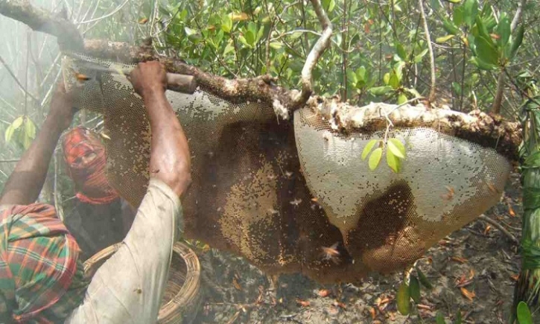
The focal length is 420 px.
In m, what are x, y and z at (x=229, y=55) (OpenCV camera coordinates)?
(-0.21, -0.54, 2.11)

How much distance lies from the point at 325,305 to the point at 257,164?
1460 mm

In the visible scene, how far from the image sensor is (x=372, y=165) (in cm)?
104

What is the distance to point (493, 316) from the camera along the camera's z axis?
2252mm

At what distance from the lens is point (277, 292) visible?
270 cm

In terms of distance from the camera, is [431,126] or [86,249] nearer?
[431,126]

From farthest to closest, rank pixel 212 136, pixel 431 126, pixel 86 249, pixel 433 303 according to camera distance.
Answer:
pixel 86 249 > pixel 433 303 > pixel 212 136 > pixel 431 126

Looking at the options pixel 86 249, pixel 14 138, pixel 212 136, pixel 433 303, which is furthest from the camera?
pixel 86 249

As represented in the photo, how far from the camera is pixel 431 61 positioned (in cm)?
138

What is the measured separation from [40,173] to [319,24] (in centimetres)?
153

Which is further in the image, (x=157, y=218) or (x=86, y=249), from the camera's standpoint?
(x=86, y=249)

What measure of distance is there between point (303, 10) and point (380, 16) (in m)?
0.74

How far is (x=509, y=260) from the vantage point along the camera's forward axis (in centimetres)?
247

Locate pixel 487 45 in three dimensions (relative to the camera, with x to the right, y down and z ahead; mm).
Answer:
(546, -294, 1045)

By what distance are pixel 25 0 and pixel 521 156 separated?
1408 millimetres

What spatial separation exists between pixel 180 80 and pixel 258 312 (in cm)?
185

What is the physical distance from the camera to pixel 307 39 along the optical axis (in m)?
2.08

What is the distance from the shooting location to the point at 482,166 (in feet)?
3.64

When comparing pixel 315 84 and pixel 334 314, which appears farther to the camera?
pixel 334 314

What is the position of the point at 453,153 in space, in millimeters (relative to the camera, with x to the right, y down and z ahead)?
(484, -24, 1095)

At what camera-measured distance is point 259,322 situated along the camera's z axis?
2.61 m

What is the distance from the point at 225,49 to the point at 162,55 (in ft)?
1.85

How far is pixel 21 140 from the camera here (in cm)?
173
